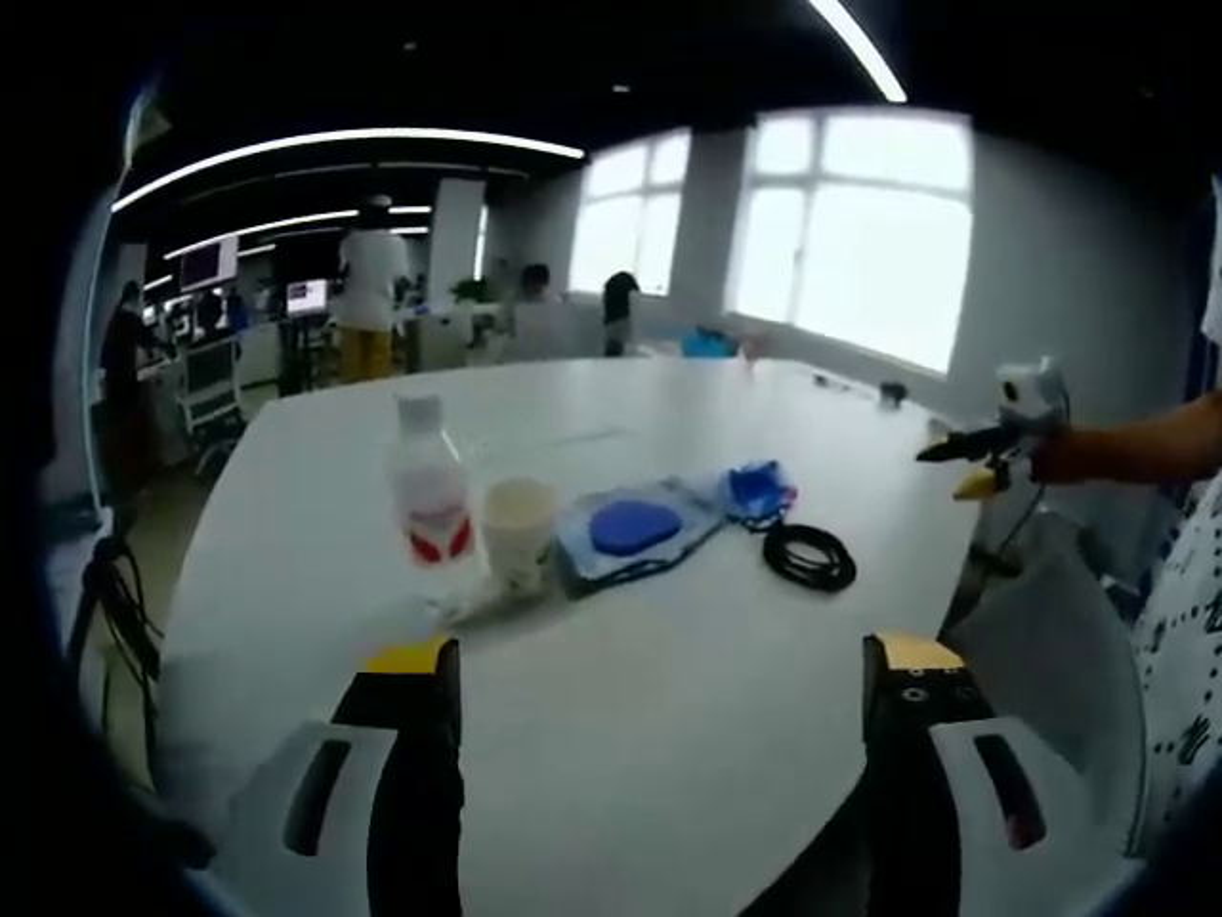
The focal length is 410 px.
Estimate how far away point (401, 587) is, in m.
0.302
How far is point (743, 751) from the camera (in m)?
0.214
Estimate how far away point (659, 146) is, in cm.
296.0
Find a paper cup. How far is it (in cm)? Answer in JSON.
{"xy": [520, 505], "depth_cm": 31.0}
